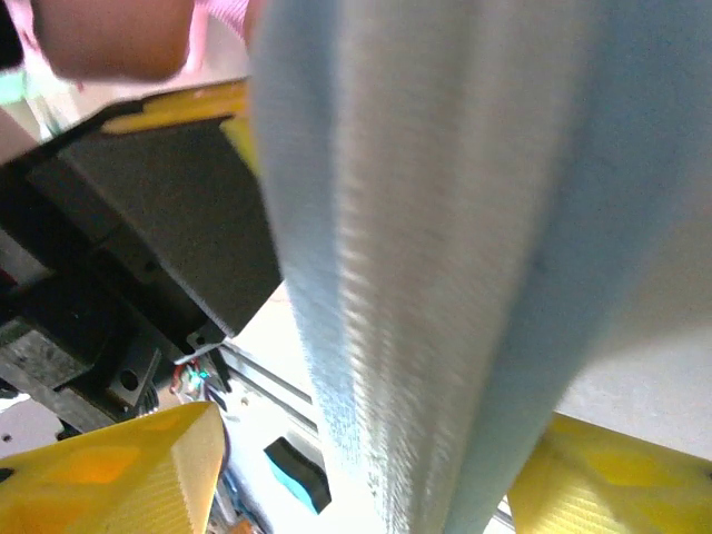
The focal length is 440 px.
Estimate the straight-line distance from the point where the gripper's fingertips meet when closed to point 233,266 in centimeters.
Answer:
4.6

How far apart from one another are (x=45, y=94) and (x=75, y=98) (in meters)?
0.126

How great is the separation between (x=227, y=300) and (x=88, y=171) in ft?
0.135

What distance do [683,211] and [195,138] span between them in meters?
0.098

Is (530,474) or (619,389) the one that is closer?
(530,474)

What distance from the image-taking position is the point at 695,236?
0.274ft

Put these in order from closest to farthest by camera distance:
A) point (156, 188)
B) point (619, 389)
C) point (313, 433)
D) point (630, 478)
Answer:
point (630, 478)
point (156, 188)
point (619, 389)
point (313, 433)

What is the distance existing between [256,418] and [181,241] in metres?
0.373

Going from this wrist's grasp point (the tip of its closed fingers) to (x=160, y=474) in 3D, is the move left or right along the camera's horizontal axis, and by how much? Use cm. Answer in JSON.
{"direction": "left", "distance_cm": 3.1}

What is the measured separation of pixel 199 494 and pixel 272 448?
0.319 m

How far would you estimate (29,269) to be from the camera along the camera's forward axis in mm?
95

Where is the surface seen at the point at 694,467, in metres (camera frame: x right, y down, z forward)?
(0.052, 0.031, 0.065)

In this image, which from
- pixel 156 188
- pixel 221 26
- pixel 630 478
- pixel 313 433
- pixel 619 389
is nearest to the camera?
pixel 630 478

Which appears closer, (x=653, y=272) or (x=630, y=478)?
(x=630, y=478)

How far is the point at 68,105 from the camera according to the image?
0.424m

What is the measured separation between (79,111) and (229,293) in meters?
0.400

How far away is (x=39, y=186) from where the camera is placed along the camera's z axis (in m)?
0.097

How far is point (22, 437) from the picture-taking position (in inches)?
14.69

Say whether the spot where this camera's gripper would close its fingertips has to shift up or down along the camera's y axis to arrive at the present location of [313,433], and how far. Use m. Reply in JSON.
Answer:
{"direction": "down", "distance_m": 0.090}

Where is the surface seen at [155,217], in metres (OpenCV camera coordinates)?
(-0.043, -0.010, 0.094)

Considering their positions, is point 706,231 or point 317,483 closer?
point 706,231

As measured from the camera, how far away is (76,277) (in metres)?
0.106

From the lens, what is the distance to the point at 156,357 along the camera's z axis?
0.124 metres

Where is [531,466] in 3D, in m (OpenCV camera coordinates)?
(0.031, 0.035, 0.075)

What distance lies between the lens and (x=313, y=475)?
339 millimetres

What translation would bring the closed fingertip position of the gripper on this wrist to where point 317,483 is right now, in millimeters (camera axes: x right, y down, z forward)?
(-29, 136, 244)

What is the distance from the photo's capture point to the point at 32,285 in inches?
3.79
